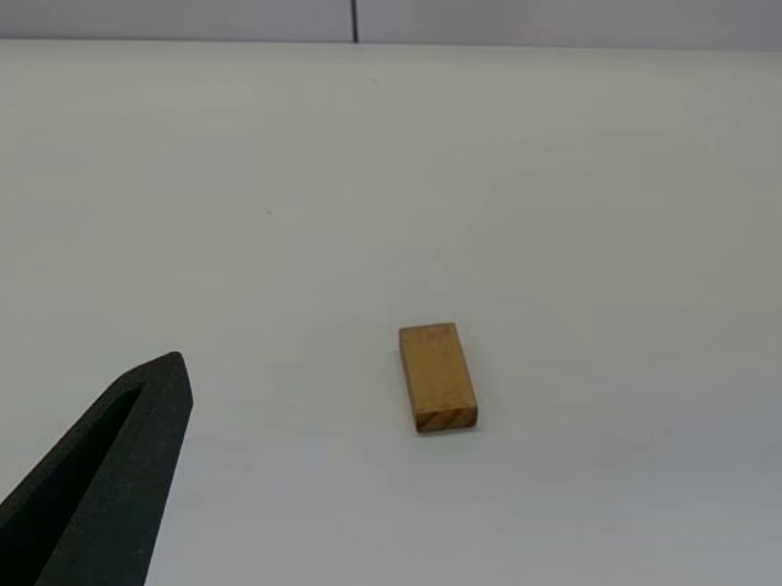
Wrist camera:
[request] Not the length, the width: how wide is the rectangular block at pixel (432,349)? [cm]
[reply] About 3.0 centimetres
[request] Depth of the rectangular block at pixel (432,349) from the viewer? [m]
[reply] About 0.410 metres
